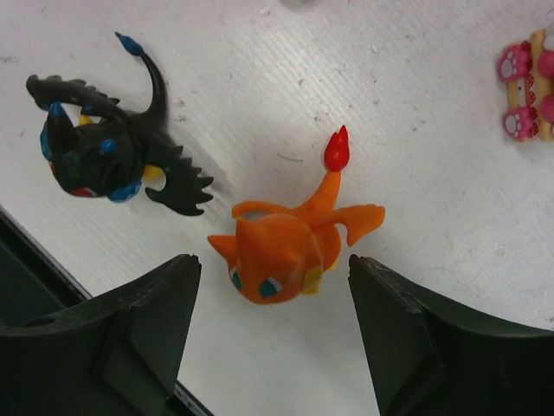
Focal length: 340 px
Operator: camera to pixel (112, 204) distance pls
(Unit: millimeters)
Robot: 193 mm.
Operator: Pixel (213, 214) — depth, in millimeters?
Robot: 189 mm.
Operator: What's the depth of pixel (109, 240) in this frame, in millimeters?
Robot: 197 mm.
